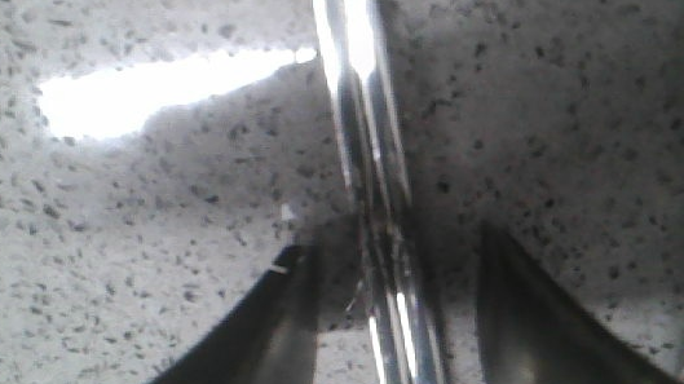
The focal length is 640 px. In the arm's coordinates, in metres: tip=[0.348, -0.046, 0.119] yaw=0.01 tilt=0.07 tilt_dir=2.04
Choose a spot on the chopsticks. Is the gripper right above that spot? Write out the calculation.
Chopsticks: at (370, 146)
Going straight down, the gripper lands at: (407, 268)
Gap right in the picture ~ -0.006 m
Gap up in the picture ~ 0.025 m
Picture right, in the arm's axes = (cos(yaw), sin(yaw)) = (cos(0.01), sin(0.01)) = (1.000, 0.010)
Picture up, in the arm's axes = (-sin(yaw), cos(yaw)) = (-0.010, 1.000)
Move = gap right * picture right + gap up * picture up = -0.006 * (1.000, 0.010) + 0.025 * (-0.010, 1.000) = (-0.006, 0.025) m
New position = tip + move = (0.348, -0.046) + (-0.006, 0.025) = (0.342, -0.021) m
Length of the move = sqrt((-0.006)**2 + 0.025**2) = 0.026 m
Lined up (within 0.02 m)? 0.026 >= 0.02, so no
